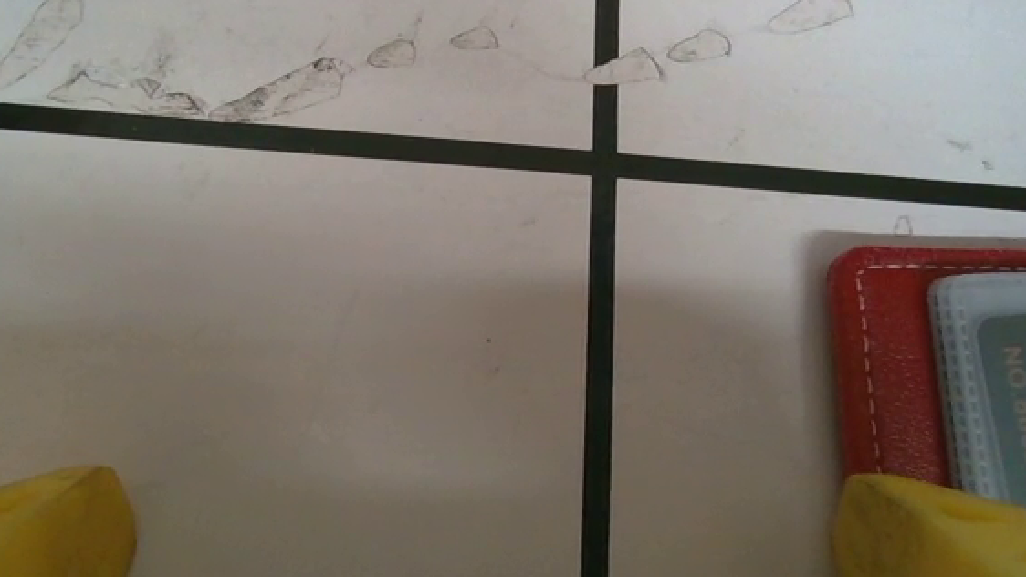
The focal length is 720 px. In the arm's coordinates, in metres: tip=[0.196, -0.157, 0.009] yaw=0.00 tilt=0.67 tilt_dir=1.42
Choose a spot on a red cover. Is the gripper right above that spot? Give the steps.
Red cover: at (884, 355)
Going straight down, the gripper lands at: (474, 501)
Error right in the picture ≈ 0.059 m
Error up in the picture ≈ 0.020 m
Picture right, in the arm's axes = (cos(yaw), sin(yaw)) = (cos(0.00), sin(0.00)) = (1.000, 0.000)
Picture up, in the arm's axes = (-sin(yaw), cos(yaw)) = (0.000, 1.000)
Move = error right × picture right + error up × picture up = 0.059 × (1.000, 0.000) + 0.020 × (0.000, 1.000) = (0.059, 0.020) m
New position = tip + move = (0.196, -0.157) + (0.059, 0.020) = (0.255, -0.137) m
Length of the move = √(0.059² + 0.020²) = 0.062 m
Lined up (within 0.02 m)? 0.062 ≥ 0.02, so no
